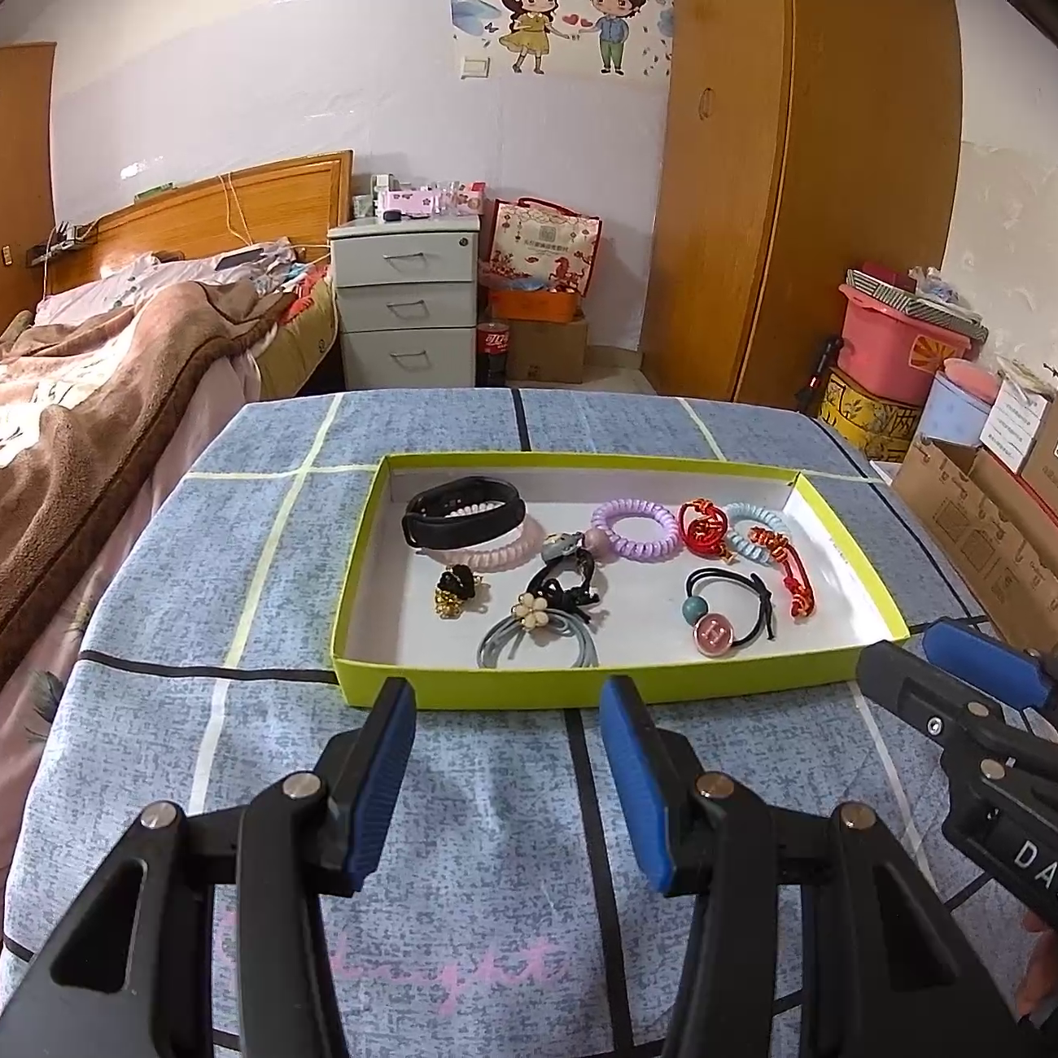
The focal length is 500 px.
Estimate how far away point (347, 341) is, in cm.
124.9
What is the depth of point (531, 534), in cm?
27.4
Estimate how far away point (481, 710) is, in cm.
20.1
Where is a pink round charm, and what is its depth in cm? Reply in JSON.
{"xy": [714, 633], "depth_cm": 22.2}
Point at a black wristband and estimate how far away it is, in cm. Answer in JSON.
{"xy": [429, 526], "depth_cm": 25.0}
